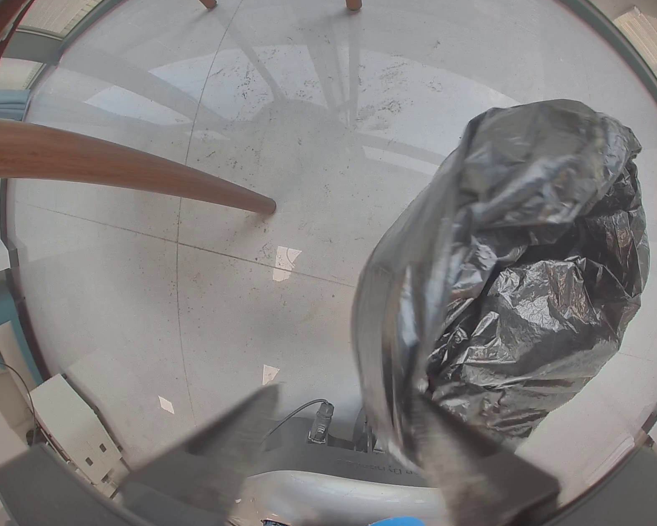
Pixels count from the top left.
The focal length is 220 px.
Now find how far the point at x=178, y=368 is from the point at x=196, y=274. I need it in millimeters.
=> around 304 millimeters
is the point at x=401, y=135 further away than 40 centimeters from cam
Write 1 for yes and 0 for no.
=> 0
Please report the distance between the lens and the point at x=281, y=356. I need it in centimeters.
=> around 41 centimeters
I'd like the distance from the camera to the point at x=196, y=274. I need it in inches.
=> around 16 inches
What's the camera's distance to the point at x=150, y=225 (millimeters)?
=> around 402 millimeters
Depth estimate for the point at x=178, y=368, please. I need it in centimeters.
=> around 48 centimeters
